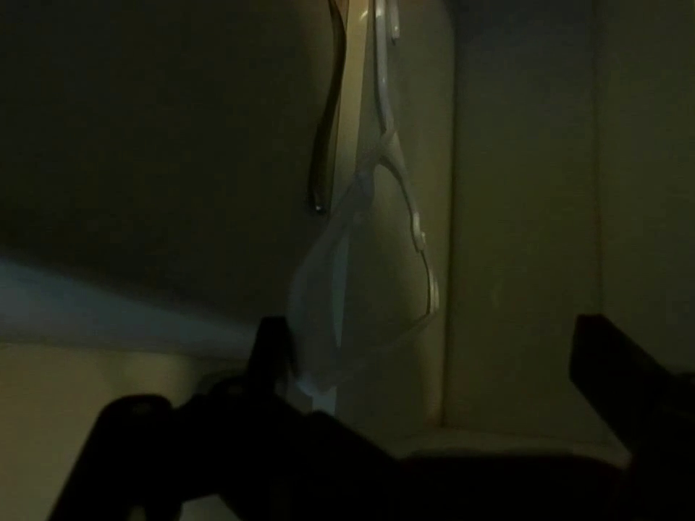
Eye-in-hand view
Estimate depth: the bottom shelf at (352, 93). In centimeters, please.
31.8 centimeters

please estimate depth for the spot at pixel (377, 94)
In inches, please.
14.0 inches

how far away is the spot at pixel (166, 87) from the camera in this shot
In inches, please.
6.6 inches

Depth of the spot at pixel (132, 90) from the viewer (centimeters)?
15.1 centimeters

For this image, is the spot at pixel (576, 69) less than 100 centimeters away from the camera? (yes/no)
yes

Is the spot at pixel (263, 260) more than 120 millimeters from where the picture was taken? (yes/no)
yes

